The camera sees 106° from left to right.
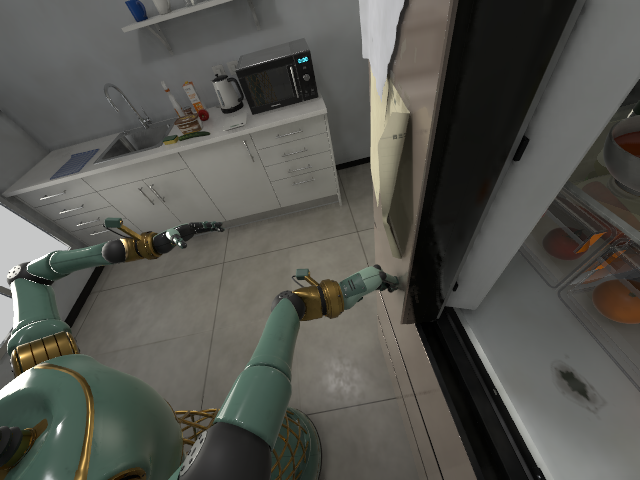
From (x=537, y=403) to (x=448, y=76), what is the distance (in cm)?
47.0

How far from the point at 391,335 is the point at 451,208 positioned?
2.474ft

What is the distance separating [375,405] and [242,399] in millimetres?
1343

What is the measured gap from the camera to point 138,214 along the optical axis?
81.97 inches

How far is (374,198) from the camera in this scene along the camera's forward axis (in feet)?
2.03

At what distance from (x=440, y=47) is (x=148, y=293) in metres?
2.55

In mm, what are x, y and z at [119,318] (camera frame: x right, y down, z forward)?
(-1634, 640, 1980)

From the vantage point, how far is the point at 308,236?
2.15m

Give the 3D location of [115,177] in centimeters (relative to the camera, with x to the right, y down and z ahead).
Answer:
(-152.3, -46.5, 180.8)

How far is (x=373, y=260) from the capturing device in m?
1.86

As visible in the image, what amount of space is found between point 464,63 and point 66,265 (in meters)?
0.78

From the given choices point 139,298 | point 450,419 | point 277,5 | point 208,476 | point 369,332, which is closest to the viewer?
point 208,476

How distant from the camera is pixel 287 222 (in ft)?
7.60

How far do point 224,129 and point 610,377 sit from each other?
195.2cm

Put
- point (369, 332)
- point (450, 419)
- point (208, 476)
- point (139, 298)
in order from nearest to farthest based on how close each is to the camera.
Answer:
point (208, 476) → point (450, 419) → point (369, 332) → point (139, 298)

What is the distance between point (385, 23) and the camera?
257 millimetres

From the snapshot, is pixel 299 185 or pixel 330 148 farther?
pixel 299 185

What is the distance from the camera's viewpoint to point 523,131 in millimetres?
193

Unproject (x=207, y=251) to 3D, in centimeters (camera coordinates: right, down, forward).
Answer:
(-105.4, 10.8, 227.6)

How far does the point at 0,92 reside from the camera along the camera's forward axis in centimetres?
180.6

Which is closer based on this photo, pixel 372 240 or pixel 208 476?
pixel 208 476

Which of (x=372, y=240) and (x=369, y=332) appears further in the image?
(x=372, y=240)

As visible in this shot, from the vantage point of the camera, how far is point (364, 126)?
7.768ft
